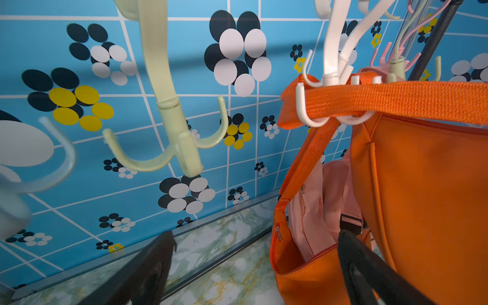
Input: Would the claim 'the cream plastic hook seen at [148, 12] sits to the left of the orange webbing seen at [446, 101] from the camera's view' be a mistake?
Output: No.
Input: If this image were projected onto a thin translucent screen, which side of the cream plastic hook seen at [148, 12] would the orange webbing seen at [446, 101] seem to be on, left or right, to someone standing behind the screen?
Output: Left.
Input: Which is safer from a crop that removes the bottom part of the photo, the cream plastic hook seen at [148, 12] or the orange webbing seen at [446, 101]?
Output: The cream plastic hook.
